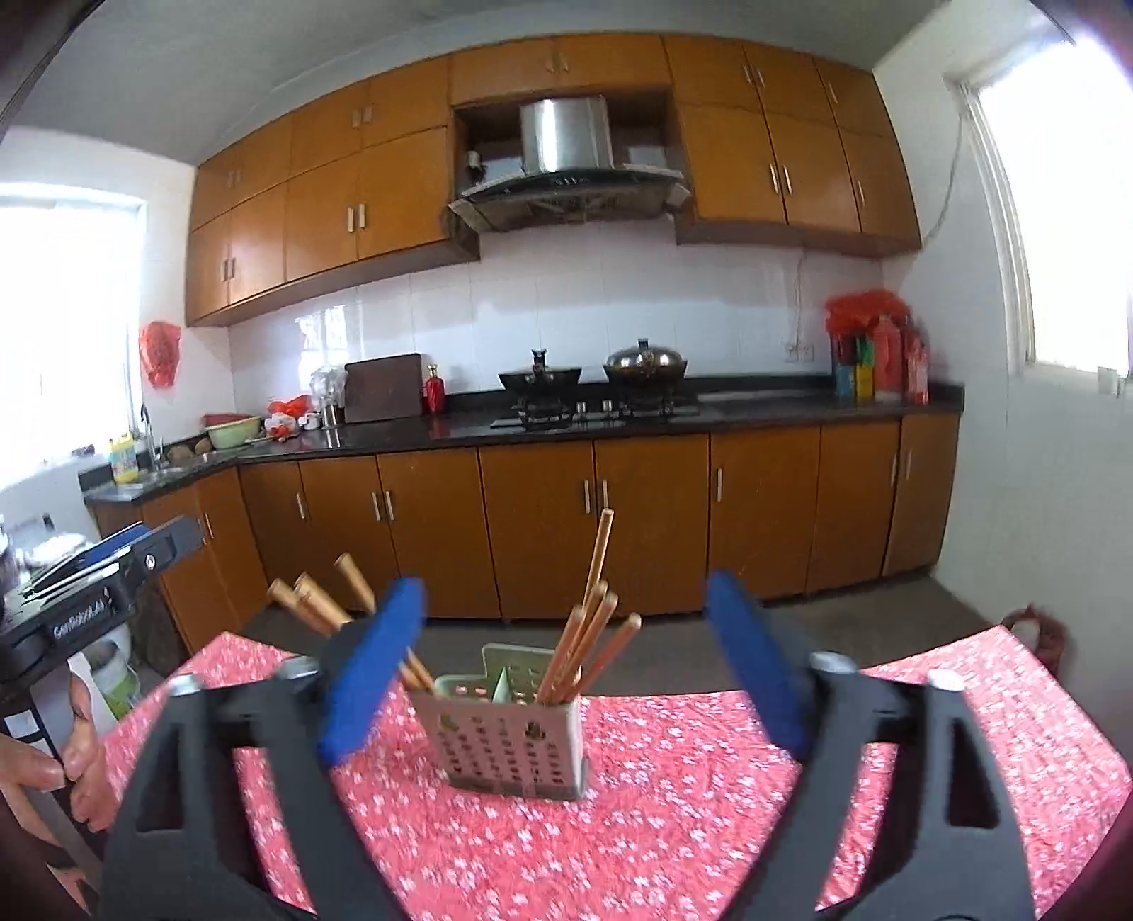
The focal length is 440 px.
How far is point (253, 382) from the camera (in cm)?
203.8
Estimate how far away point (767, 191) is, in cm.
132.3
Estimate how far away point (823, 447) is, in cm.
133.9
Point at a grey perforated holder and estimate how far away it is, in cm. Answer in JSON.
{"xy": [493, 739], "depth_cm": 28.9}
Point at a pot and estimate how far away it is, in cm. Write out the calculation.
Position in the image: (646, 365)
Endpoints: (607, 360), (686, 364)
Apparent size = sqrt((686 - 607)**2 + (364 - 360)**2) = 79 px
Actual size ~ 29.2 cm
Depth = focal length * actual size / apparent size = 440 * 29.2 / 79 = 162.6 cm
